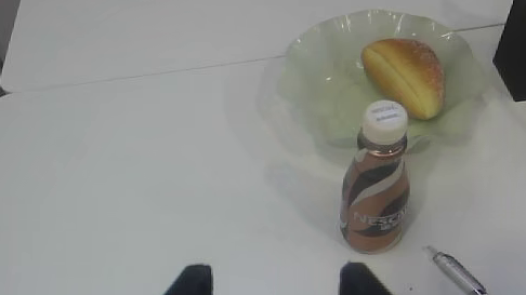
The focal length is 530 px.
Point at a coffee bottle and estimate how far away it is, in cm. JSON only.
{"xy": [376, 179], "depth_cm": 41.5}
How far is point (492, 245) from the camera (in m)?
0.489
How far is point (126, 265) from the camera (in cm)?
51.1
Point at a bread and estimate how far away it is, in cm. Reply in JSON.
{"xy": [402, 66], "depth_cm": 56.7}
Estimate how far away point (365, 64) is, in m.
0.609
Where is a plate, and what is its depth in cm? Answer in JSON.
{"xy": [325, 86], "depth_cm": 62.4}
